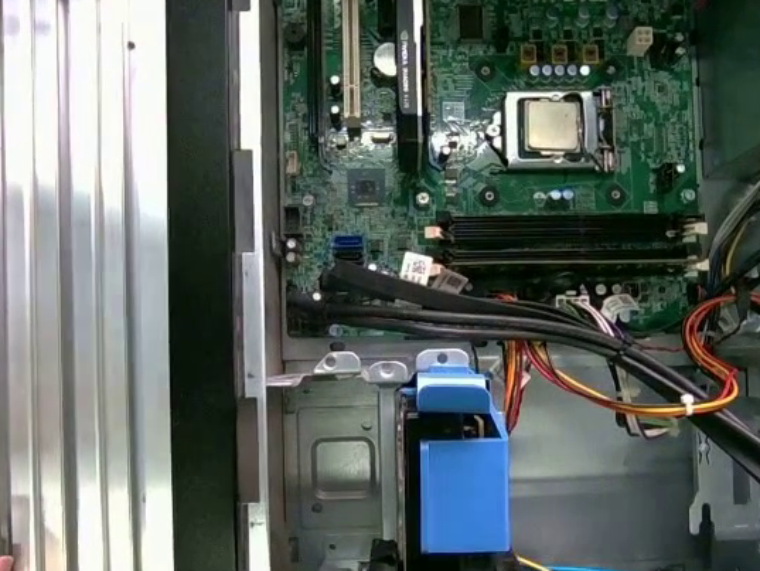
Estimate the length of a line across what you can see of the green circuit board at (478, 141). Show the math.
Actual size ≈ 24.2 cm
Edge pixels: (283, 146), (693, 136)
Apparent size = sqrt((693 - 283)^2 + (146 - 136)^2) = 410 px
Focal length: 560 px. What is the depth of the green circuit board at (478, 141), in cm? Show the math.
Depth = focal length * actual size / apparent size = 560 * 24.2 / 410 = 33.1 cm
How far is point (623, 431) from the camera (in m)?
0.341
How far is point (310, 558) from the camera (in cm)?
32.7
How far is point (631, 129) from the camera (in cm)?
32.9
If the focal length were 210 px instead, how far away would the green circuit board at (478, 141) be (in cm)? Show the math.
Depth = focal length * actual size / apparent size = 210 * 24.2 / 410 = 12.4 cm
